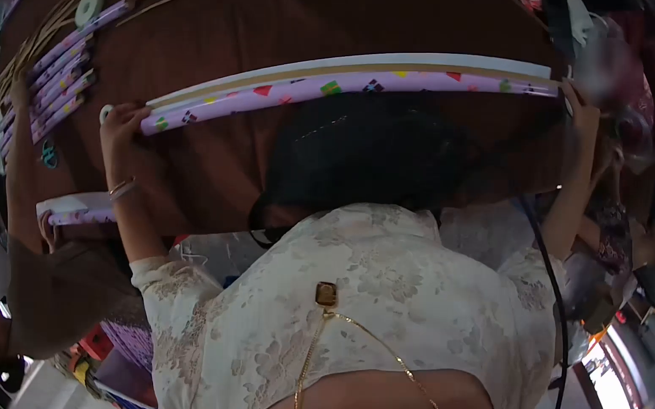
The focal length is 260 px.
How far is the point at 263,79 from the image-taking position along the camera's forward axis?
1.030 ft

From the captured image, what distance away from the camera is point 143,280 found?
0.31 meters

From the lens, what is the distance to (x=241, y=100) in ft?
1.04

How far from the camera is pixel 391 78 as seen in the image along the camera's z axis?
301 millimetres

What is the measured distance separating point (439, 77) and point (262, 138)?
26.7 centimetres

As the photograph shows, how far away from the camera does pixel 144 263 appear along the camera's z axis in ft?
1.03

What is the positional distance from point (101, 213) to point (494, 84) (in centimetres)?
76.5

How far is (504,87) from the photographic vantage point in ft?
0.96

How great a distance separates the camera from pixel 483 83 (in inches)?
11.52

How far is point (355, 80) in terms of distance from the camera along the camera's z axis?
0.30 metres

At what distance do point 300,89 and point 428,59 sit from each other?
0.585ft

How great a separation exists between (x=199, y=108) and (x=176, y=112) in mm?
43

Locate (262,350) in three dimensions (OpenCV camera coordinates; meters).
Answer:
(-0.049, 0.115, 0.176)

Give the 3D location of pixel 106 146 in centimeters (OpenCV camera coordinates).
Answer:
(-34.0, -8.6, 28.5)

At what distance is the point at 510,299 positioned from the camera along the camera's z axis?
0.20 metres

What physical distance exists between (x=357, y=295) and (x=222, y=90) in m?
0.31

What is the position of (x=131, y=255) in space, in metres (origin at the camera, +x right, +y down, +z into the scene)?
(-0.307, 0.084, 0.318)
